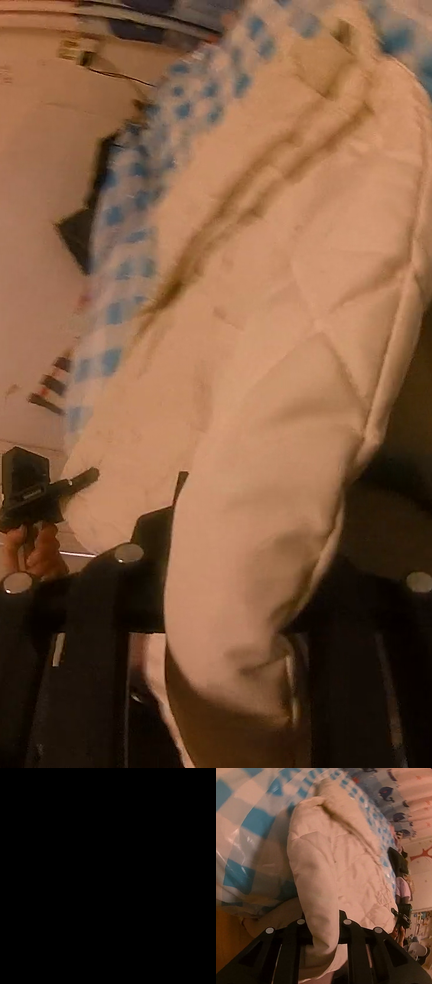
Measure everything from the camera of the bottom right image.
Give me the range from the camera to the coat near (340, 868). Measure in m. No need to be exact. Around 0.26 m.
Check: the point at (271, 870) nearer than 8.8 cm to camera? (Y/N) N.
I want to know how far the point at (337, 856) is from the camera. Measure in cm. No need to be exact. Its depth is about 26 cm.
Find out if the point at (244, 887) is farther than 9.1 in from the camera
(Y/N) N.
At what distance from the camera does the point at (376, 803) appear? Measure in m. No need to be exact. 0.91 m or so.
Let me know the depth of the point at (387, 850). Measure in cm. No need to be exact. Somewhere near 92 cm.
